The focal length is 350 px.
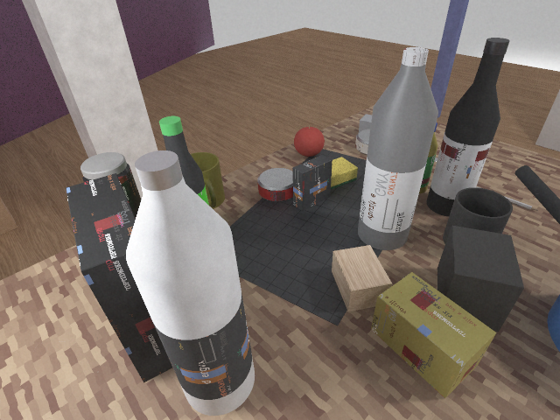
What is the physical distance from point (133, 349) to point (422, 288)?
13.99 inches

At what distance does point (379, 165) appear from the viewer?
0.520m

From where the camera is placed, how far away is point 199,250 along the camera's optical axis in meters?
0.269

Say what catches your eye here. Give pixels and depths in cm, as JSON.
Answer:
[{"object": "bottle", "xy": [191, 287], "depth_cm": 27.3}, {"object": "can", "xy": [276, 185], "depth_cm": 71.5}, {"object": "block", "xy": [359, 276], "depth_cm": 50.0}, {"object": "box", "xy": [311, 182], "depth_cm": 67.5}]

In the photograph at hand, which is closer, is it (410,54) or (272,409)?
(272,409)

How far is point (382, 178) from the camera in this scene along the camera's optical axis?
0.527 m

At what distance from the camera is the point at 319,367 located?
44.8cm

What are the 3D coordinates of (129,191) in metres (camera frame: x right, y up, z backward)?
(-0.254, 0.032, -0.595)

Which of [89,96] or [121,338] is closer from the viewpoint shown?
[121,338]

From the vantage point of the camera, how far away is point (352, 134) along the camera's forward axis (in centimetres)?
96.0

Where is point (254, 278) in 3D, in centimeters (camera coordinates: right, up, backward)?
(-4.1, -11.0, -56.7)

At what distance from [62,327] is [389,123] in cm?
54.4

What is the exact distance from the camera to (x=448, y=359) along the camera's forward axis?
0.380 metres

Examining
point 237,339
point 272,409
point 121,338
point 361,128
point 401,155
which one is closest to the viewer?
point 237,339

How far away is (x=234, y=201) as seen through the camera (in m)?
0.737

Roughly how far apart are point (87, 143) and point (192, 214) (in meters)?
1.690

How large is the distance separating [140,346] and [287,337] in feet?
0.617

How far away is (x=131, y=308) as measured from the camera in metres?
0.368
